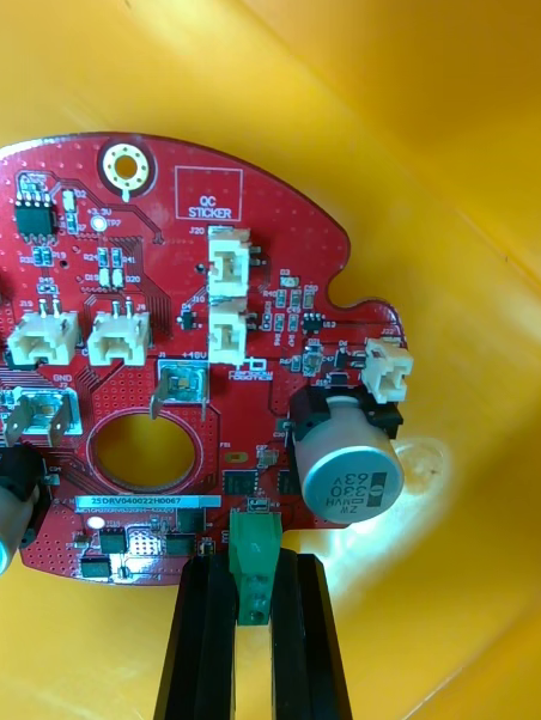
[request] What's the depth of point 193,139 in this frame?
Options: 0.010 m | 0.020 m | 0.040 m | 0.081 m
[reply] 0.081 m
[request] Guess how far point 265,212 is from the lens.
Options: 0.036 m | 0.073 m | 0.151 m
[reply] 0.073 m
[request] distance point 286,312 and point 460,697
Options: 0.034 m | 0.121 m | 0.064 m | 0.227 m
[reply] 0.121 m
